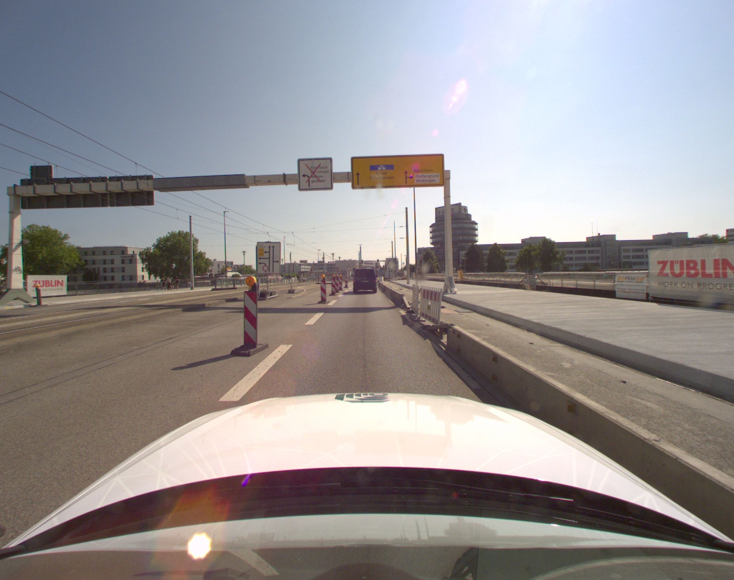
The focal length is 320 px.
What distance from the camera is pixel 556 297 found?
1456 centimetres

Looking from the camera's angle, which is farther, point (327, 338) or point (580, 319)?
point (580, 319)

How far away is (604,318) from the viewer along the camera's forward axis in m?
8.71

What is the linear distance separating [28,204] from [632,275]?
34.8 meters

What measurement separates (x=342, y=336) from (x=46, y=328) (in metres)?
7.88

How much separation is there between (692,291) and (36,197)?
3509 centimetres

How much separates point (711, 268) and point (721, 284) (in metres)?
0.56

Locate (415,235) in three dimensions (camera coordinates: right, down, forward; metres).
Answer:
(5.16, -5.81, 34.57)

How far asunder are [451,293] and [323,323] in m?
11.5

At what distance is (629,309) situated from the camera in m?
10.2

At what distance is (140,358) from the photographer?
5.94 meters

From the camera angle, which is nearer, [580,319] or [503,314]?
[580,319]

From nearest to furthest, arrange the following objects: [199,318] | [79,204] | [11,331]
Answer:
[11,331]
[199,318]
[79,204]

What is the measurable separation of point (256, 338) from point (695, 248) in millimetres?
13530

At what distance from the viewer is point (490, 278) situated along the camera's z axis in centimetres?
2813

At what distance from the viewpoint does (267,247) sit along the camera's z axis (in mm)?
20088

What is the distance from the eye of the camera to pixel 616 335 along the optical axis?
21.7 ft

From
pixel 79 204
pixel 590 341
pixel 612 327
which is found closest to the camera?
pixel 590 341

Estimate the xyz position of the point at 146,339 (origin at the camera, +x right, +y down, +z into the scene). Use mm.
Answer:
(-5070, 1120, 7387)

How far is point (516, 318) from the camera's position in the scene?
9.81 m

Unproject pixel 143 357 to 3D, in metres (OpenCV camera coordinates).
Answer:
(-4.11, 1.22, 5.92)

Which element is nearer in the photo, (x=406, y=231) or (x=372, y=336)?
(x=372, y=336)

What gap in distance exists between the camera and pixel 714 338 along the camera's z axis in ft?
20.0
